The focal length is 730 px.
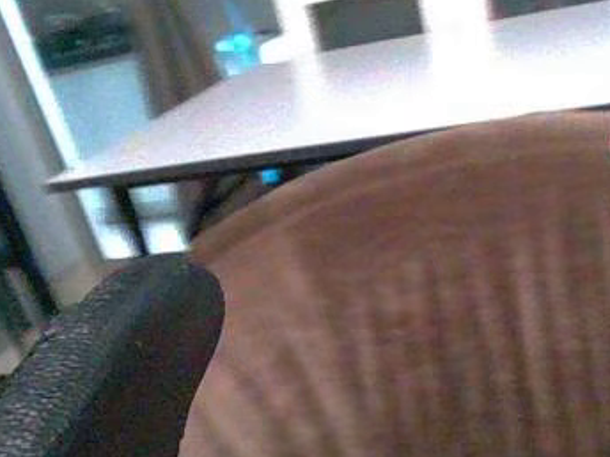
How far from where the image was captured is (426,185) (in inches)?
26.42

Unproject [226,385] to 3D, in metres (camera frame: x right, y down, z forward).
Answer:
(-0.067, 0.137, 0.639)

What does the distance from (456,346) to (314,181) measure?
0.217m

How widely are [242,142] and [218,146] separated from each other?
36 mm

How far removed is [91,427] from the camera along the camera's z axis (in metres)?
0.067

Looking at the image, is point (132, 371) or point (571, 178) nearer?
point (132, 371)

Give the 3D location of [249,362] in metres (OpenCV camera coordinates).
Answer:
(-0.048, 0.119, 0.649)

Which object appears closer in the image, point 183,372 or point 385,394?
point 183,372

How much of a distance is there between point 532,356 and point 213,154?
0.472 meters

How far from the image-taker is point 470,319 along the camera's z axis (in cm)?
63.1

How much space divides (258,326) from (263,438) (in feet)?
0.323

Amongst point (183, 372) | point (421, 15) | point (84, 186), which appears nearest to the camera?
point (183, 372)

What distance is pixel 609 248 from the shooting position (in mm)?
587

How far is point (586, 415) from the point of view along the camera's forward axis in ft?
1.950

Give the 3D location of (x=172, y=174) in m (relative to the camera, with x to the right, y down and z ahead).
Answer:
(-0.162, -0.066, 0.923)

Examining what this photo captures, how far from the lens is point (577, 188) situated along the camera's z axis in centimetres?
61.0

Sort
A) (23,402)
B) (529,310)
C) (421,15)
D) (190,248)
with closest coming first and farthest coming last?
(23,402)
(529,310)
(190,248)
(421,15)

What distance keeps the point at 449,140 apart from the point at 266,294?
230mm

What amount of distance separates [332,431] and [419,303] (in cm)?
14.1

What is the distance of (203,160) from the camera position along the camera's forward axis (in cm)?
89.9

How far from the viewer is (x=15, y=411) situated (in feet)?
0.217

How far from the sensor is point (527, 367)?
613 millimetres

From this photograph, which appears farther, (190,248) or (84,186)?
(84,186)
